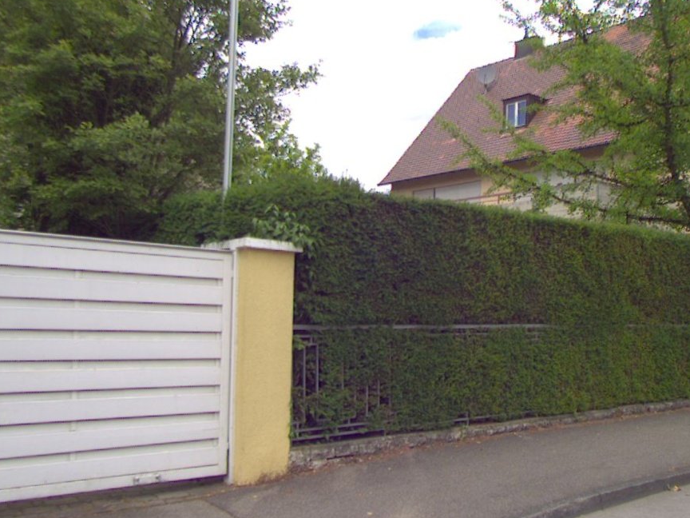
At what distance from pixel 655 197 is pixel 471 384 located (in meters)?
9.64

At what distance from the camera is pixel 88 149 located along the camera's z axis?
28.7 feet

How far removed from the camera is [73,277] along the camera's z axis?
19.1 ft

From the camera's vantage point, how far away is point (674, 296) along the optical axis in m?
11.0

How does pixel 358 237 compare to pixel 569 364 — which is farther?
pixel 569 364

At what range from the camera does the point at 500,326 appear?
28.6ft

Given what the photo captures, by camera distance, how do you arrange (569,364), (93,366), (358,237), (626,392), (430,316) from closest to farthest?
(93,366)
(358,237)
(430,316)
(569,364)
(626,392)

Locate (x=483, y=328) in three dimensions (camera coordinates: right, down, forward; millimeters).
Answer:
(1512, 724, 8563)

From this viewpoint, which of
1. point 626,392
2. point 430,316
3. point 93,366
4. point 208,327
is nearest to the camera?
point 93,366

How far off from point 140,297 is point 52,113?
3.77m

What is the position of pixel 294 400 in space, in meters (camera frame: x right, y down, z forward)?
(-0.44, 1.19, 6.92)

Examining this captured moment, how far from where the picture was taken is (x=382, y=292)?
756 centimetres

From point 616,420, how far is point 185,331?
5.60 meters

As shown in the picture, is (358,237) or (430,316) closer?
(358,237)

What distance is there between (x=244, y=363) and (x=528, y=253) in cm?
378

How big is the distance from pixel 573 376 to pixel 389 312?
3.10 meters

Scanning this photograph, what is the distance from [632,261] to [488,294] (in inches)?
109

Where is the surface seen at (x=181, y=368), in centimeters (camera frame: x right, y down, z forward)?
(-131, 85, 634)

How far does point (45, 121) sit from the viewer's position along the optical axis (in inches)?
396

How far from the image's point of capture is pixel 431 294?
797 cm

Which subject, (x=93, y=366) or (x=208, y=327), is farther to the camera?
(x=208, y=327)

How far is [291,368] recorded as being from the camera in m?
6.85

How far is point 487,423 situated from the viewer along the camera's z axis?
847 cm
